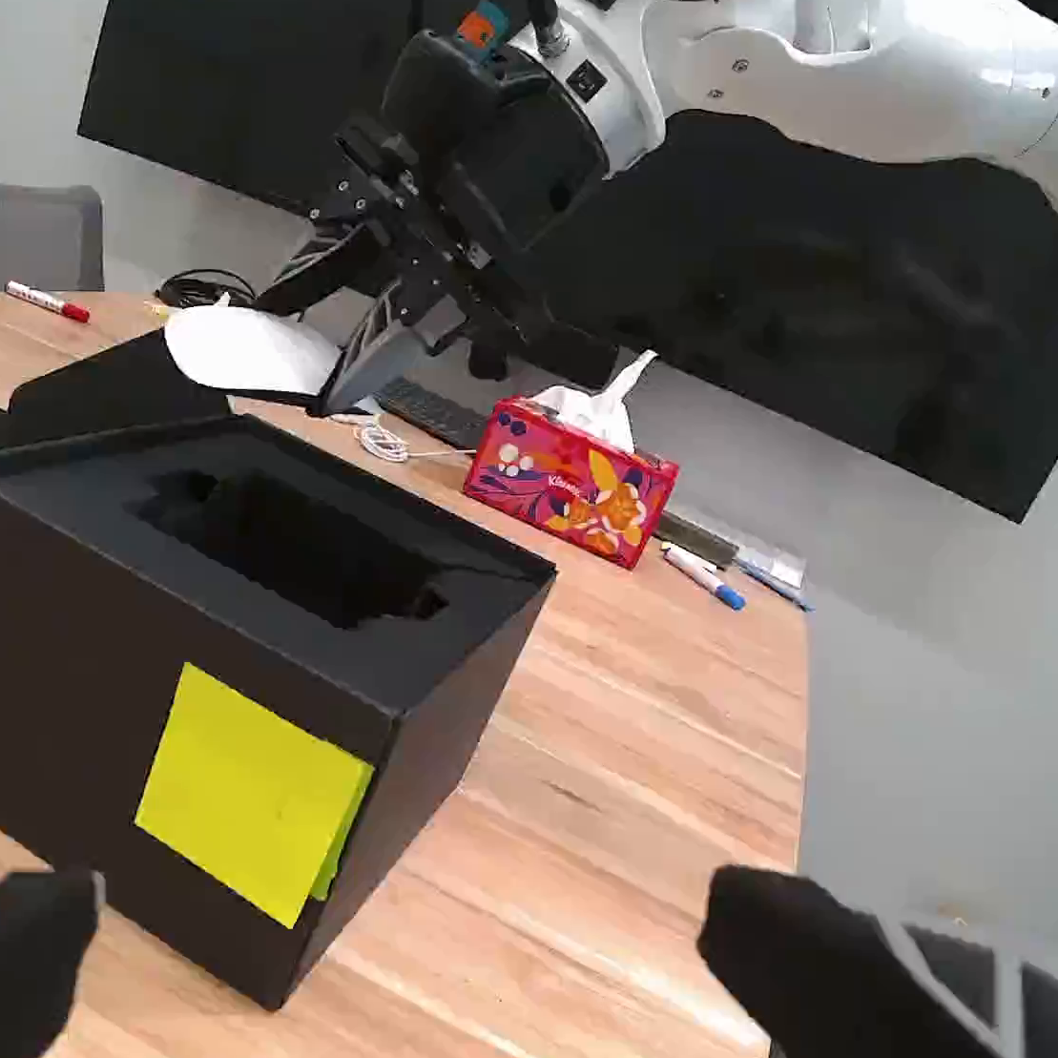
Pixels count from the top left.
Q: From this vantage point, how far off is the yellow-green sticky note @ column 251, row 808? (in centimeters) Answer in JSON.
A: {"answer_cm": 35.4}
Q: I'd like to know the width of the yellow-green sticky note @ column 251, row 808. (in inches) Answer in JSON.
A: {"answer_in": 3.3}
